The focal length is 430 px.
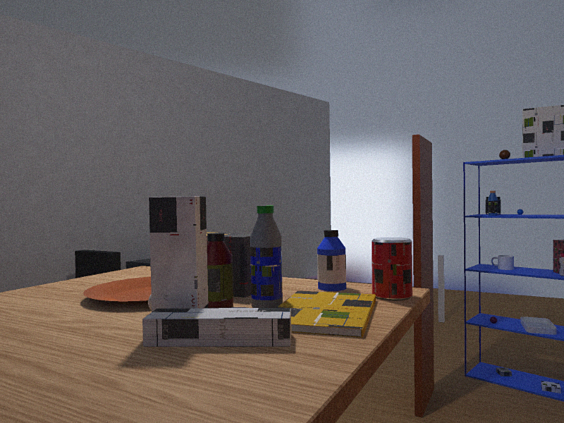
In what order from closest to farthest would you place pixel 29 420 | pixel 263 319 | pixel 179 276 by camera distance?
pixel 29 420 < pixel 263 319 < pixel 179 276

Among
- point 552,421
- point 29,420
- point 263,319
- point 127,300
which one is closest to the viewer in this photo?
point 29,420

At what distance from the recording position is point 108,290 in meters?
0.86

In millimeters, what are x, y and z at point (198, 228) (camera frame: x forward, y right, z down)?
(625, -123, 24)

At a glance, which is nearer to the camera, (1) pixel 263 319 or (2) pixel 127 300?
(1) pixel 263 319

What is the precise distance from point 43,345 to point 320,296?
17.10 inches

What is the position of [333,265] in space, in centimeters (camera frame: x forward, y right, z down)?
(86.0, 10.5, 10.9)

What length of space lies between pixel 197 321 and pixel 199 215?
161mm

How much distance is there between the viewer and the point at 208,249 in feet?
2.41

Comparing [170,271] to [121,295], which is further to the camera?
[121,295]

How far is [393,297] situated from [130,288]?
53.6 centimetres

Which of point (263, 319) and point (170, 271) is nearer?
point (263, 319)

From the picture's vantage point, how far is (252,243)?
73.6 cm

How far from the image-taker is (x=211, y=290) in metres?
0.73

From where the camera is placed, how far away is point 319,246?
0.88 meters

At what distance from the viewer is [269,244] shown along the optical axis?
2.380 feet

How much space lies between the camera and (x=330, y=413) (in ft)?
1.30

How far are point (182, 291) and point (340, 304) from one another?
261 mm

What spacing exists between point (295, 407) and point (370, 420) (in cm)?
190.8

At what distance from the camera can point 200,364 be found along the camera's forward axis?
48.4 centimetres

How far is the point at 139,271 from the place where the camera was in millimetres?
1161

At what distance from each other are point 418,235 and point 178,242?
1645 mm

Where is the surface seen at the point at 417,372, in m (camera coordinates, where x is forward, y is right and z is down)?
(2.066, 0.655, 0.782)
